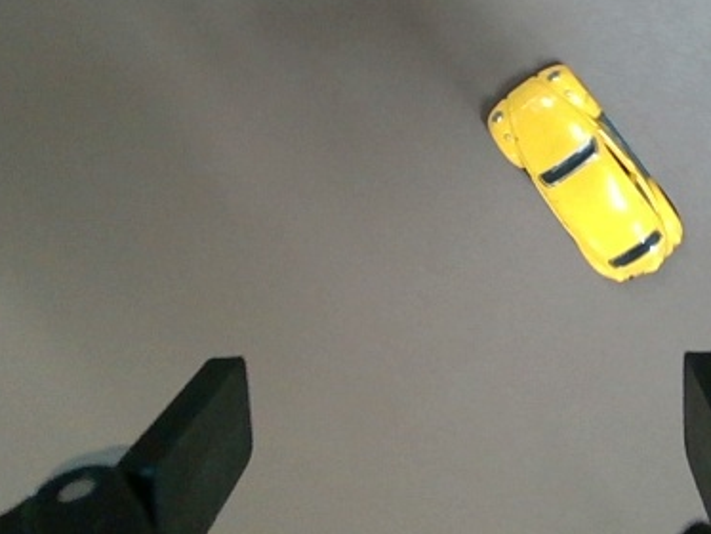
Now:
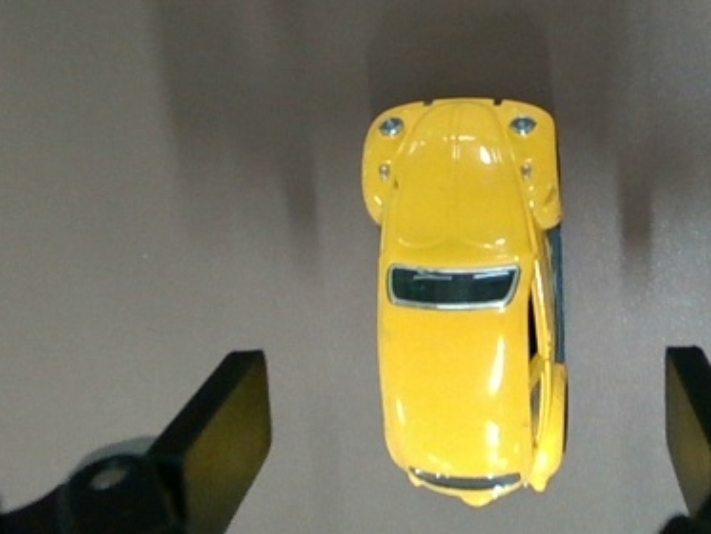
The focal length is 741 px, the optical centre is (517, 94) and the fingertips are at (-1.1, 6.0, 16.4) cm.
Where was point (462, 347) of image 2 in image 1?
[591, 185]
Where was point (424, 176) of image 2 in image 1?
[526, 128]
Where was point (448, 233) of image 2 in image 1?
[552, 143]
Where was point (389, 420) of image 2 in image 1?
[580, 241]
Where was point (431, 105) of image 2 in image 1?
[509, 96]
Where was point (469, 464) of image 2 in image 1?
[630, 240]
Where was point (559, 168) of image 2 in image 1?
[583, 85]
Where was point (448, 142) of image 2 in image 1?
[527, 106]
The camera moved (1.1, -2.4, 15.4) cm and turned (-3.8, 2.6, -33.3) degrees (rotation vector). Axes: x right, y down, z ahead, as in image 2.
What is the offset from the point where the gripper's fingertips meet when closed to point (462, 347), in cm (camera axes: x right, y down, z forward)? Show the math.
Match in image 1: (591, 185)
Lens distortion: small
With the camera's turn undone = (591, 185) rotated by (3.8, -2.6, 33.3) degrees = (511, 154)
Shift in y = 154 - 347 = -193 px
Pixels from centre = 154 - 94 = 60 px
Depth = (focal length · move down - pixels from centre · move ahead) / shift = (741 · (-2.4) - 60 · 15.4) / (-193) = (-1778.4 - 924) / (-193) = -2702.4 / (-193) = 14.0 cm
Right of the camera = (x - centre x) · depth / focal length = (462 - 517) · 14.0 / 741 = -1.0 cm
Down from the camera = (y - centre y) · depth / focal length = (347 - 94) · 14.0 / 741 = 4.8 cm
Offset = (right, down, depth) - fingertips = (-1.0, 4.8, 14.0) - (-1.1, 6.0, 16.4) = (0.1, -1.2, -2.4) cm
Would closing now pinch that exact spot? maybe
